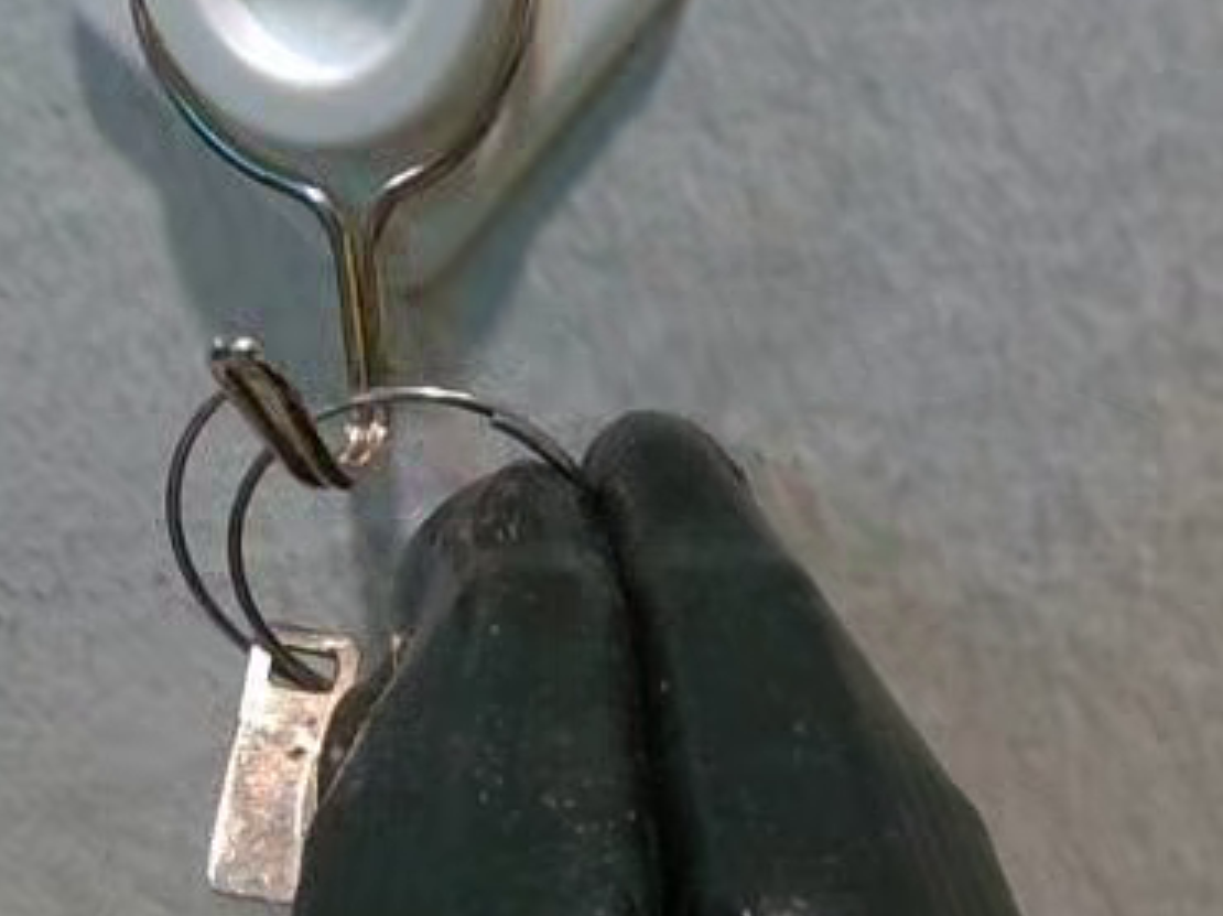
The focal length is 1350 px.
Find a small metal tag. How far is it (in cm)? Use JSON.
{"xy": [269, 795], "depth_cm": 11.8}
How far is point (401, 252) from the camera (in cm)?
11.1
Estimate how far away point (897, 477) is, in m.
0.106
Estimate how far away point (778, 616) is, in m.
0.073
